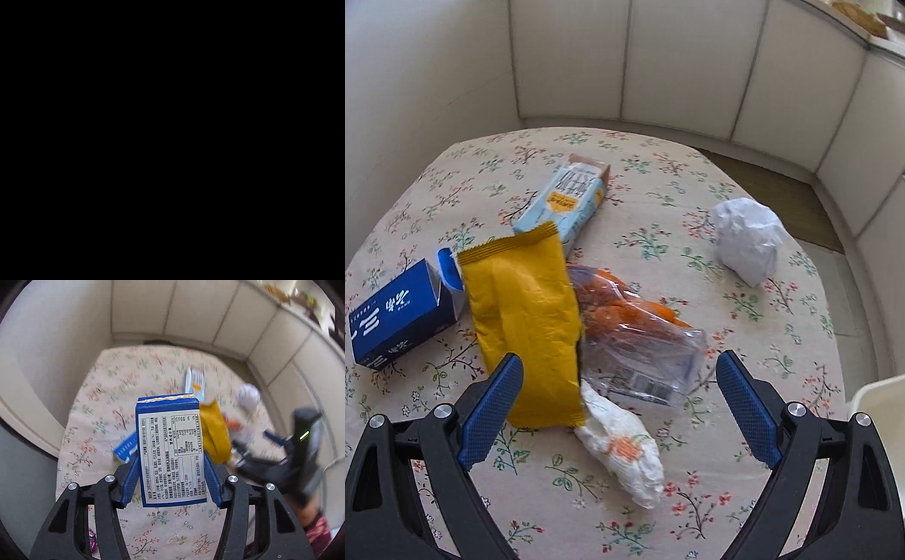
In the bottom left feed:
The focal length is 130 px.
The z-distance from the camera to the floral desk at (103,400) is 283 millimetres.
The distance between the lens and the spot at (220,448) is 249 millimetres.
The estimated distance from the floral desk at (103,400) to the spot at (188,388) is 205 millimetres.
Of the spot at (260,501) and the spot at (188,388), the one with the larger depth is the spot at (188,388).
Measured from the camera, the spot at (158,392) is 324 millimetres away.
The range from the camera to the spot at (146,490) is 100 millimetres.
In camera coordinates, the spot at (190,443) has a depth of 107 millimetres.
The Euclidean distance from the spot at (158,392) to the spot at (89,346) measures 525 millimetres.
